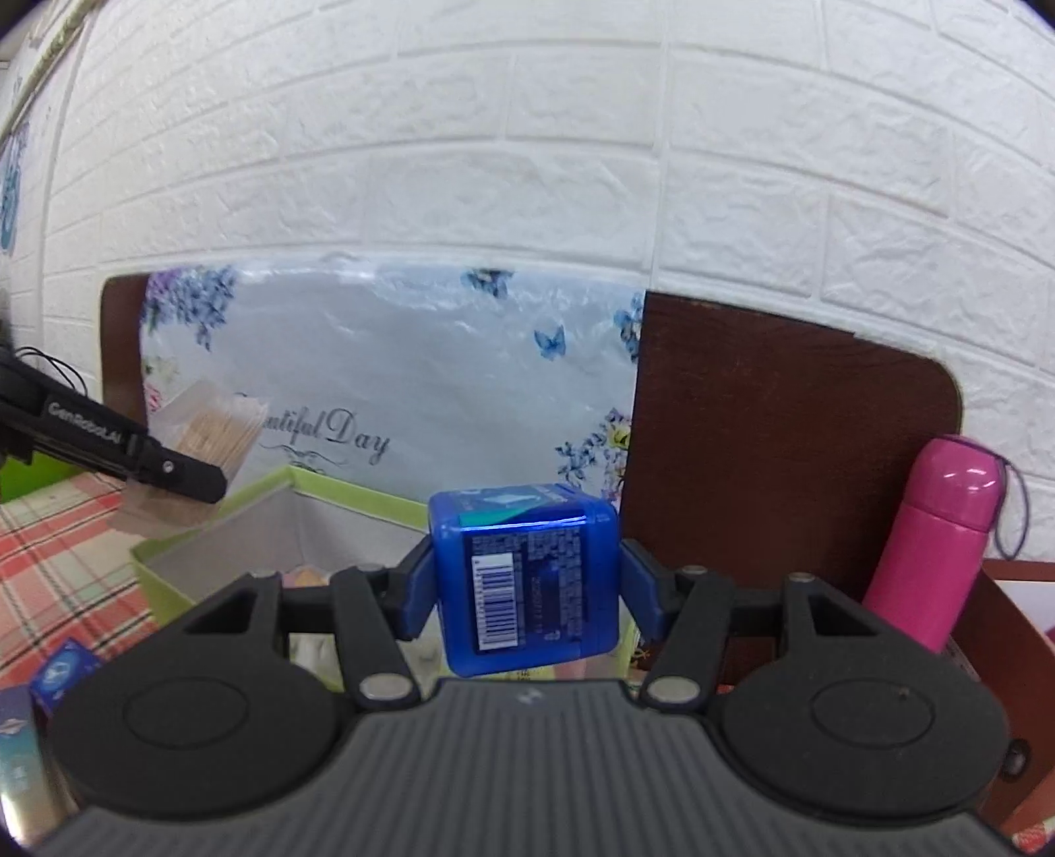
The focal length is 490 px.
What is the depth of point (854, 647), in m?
0.056
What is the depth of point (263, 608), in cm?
7.2
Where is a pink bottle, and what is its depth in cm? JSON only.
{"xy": [935, 569], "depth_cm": 18.1}
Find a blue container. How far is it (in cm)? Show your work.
Pixel: (525, 558)
Opposite edges: (438, 586), (617, 565)
Size in the image = √((617 − 438)² + (586 − 565)²) = 180 px
Actual size ≈ 4.7 cm
Depth = focal length × actual size ÷ size in the image = 490 × 4.7 ÷ 180 = 12.8 cm
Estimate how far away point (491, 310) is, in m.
0.282
